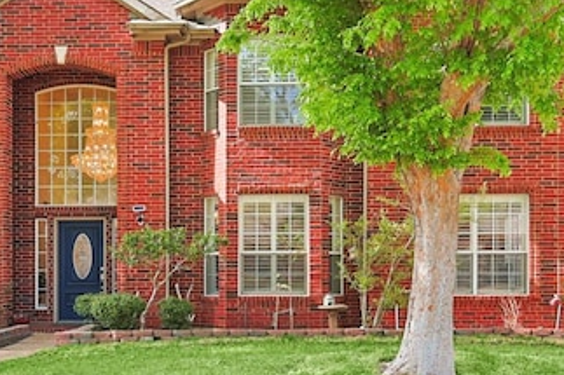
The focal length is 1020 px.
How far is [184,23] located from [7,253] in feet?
18.1

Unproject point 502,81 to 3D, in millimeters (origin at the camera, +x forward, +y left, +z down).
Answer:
(11251, -2353, -1152)

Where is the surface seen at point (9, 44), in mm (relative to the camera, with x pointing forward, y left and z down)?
(18807, 5132, -2701)

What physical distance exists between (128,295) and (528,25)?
30.1ft

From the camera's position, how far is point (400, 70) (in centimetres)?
1132

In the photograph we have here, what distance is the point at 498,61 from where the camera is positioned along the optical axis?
1120 centimetres

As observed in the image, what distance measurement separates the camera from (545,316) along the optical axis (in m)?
18.9

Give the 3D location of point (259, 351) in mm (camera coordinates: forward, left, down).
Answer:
(14465, 327, 2300)

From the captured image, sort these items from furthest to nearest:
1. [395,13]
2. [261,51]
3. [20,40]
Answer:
[20,40] > [261,51] > [395,13]

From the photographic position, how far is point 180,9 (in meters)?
18.7

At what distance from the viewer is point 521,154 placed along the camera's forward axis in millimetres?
18844

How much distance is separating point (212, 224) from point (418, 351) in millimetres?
7585

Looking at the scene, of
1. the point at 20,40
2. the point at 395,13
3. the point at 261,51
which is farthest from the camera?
the point at 20,40

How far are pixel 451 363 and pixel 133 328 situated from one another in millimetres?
7290

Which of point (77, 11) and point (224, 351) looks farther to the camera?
point (77, 11)

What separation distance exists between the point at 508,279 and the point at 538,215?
1275 millimetres

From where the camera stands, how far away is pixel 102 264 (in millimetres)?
20174

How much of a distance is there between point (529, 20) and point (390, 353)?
16.5 ft

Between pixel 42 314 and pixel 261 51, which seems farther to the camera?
pixel 42 314

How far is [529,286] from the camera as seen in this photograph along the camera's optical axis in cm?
1892

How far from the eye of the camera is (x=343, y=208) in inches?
740

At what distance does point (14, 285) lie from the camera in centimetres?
1976

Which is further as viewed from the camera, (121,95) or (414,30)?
(121,95)
